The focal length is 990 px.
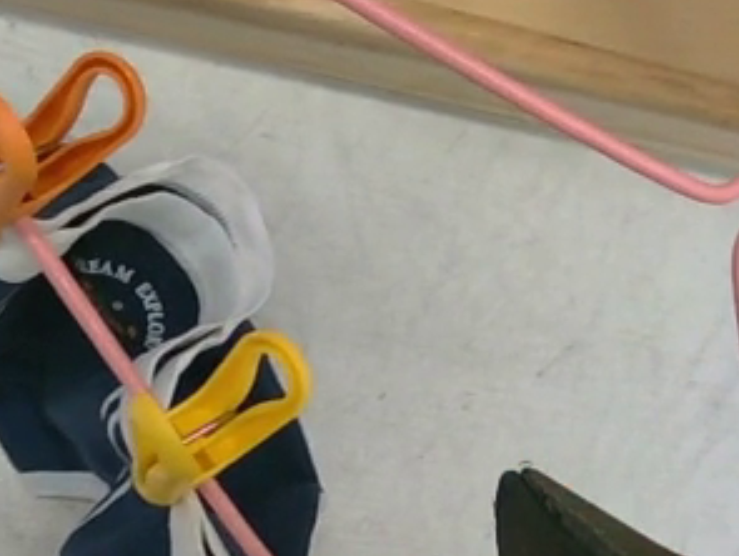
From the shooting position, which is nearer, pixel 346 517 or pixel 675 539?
pixel 346 517

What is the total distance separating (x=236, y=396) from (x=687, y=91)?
0.269m

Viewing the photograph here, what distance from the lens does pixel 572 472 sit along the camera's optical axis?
1.357ft

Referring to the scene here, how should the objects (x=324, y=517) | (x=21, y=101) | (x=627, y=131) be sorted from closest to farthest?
(x=21, y=101) < (x=324, y=517) < (x=627, y=131)

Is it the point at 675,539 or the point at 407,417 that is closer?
the point at 407,417

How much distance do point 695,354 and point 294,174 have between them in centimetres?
19.6

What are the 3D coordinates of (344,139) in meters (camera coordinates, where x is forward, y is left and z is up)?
(0.393, 0.011, 0.053)

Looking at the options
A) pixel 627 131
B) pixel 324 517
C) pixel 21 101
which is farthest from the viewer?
pixel 627 131

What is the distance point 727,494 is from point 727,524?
0.013 metres

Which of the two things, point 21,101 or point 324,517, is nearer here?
point 21,101

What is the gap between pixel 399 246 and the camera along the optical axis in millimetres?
396

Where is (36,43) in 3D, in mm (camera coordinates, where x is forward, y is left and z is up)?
(351, 120, 84)

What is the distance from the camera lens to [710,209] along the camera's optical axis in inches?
17.97

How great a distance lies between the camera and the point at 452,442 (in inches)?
15.53

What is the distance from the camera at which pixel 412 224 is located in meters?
0.399

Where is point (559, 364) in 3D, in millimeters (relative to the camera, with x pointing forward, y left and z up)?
(418, -78, -37)

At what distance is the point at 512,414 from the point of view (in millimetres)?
406

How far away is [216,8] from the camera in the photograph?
33.7 cm

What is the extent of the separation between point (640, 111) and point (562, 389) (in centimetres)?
11.4

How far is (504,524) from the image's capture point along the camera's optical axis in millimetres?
148

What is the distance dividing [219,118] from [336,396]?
11.4 cm

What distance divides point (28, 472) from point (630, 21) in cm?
31.1

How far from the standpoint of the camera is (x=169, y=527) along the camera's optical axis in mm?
194
